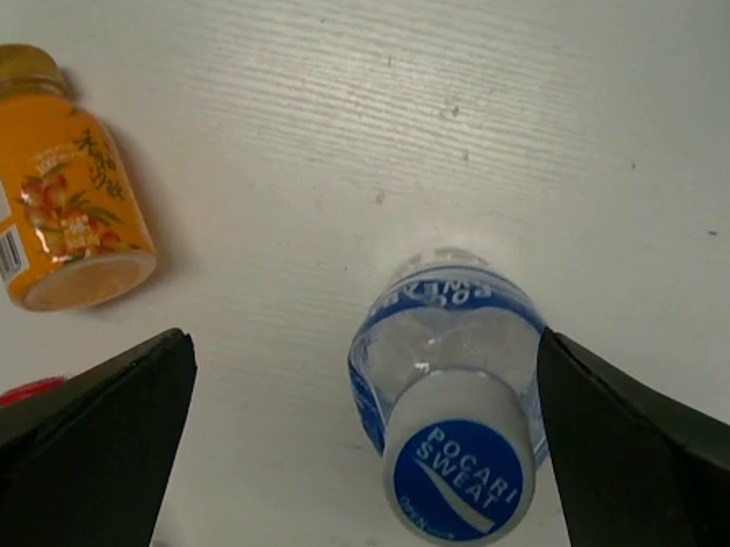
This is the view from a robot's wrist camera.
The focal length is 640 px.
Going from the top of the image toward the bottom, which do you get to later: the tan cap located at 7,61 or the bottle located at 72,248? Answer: the bottle
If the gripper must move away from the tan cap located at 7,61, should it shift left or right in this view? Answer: right
